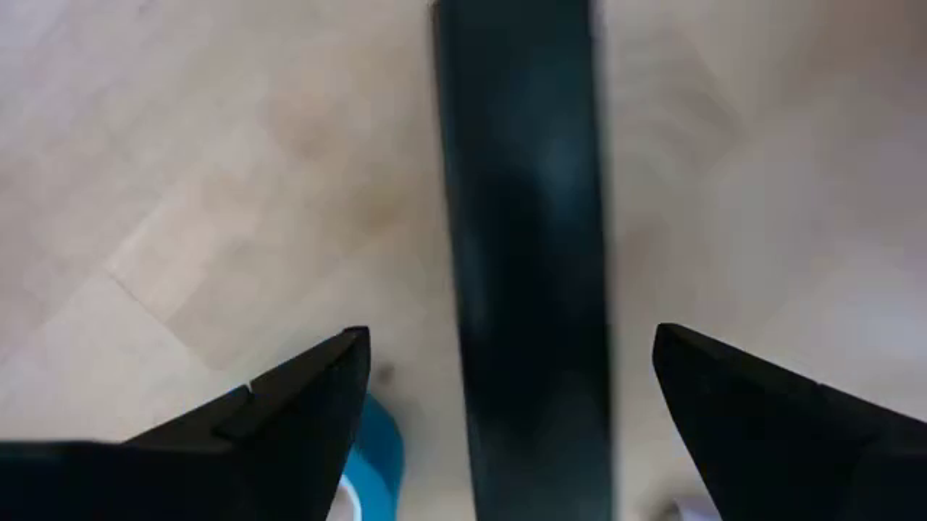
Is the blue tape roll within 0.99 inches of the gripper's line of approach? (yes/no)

no

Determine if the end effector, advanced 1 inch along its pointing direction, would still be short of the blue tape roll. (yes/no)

no

